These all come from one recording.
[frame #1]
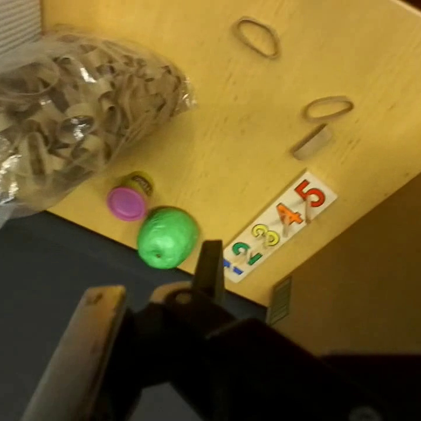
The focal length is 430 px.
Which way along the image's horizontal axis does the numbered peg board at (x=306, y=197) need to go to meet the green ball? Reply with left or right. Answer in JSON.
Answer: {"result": "left"}
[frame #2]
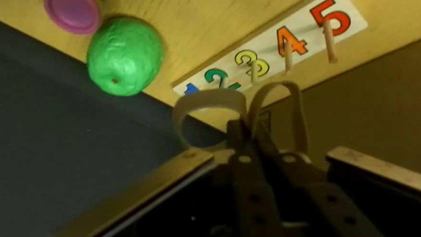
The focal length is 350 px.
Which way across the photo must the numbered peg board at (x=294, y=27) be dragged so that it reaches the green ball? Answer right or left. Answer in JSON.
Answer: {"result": "left"}
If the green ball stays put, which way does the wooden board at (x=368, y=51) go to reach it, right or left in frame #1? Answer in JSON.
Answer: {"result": "left"}
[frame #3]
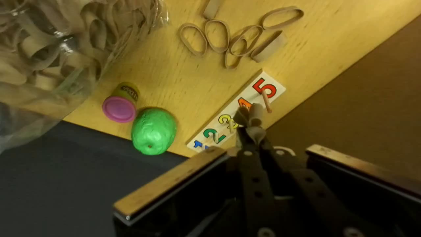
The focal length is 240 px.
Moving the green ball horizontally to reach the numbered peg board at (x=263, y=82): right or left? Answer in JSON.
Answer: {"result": "right"}
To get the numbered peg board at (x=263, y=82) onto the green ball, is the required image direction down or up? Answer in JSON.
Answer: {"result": "down"}
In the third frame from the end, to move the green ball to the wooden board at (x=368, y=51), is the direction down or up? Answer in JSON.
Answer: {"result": "up"}
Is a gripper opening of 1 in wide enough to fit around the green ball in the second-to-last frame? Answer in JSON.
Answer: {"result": false}
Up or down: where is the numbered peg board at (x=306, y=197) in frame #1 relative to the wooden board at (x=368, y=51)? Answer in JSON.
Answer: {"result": "down"}
